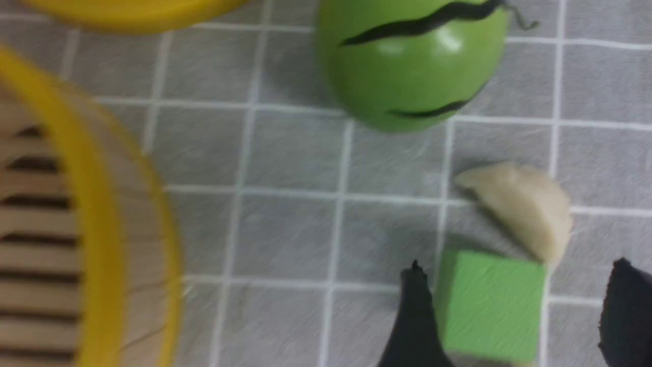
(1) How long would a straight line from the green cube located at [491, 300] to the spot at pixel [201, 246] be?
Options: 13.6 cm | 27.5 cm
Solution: 13.6 cm
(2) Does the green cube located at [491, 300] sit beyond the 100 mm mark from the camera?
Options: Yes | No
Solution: Yes
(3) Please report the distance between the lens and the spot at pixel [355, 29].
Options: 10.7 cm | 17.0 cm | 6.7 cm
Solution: 17.0 cm
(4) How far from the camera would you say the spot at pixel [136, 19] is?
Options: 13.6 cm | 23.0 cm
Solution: 23.0 cm
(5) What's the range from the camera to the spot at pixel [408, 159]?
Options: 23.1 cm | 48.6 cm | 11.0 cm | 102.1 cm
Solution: 23.1 cm
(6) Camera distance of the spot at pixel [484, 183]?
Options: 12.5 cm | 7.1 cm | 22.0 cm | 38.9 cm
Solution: 22.0 cm
